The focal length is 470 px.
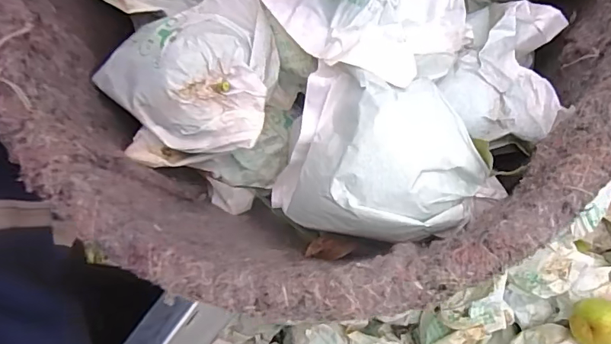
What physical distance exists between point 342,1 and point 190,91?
10.5 cm

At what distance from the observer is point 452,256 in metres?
0.210

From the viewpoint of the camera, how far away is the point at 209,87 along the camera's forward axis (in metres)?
0.287

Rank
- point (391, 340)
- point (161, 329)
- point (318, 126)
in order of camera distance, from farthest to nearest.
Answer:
point (391, 340), point (161, 329), point (318, 126)

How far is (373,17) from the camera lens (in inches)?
10.72

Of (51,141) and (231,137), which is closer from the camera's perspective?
(51,141)

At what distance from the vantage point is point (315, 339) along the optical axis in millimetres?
696

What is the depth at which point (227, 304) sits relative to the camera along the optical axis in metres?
0.218

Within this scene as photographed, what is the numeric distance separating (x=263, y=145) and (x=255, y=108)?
0.051 meters

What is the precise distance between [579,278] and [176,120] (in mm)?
562

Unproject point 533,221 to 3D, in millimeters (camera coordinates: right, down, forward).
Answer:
(106, 23, 205)

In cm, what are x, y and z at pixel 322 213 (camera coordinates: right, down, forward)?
(1.1, 2.4, 26.9)

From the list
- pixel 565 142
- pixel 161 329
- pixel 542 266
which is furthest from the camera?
pixel 542 266

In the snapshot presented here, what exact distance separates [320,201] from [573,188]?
0.132 m

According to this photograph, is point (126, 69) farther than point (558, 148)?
Yes

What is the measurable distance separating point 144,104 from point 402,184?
0.541 ft

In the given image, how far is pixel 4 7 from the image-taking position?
25.7cm

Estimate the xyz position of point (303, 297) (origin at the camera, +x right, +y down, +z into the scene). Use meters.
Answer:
(0.000, 0.056, 0.213)

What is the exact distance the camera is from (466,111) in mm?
283

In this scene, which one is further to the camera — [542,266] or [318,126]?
[542,266]

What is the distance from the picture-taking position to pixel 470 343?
2.040 feet

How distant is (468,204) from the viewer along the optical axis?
0.250 meters

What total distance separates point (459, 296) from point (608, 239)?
248 mm
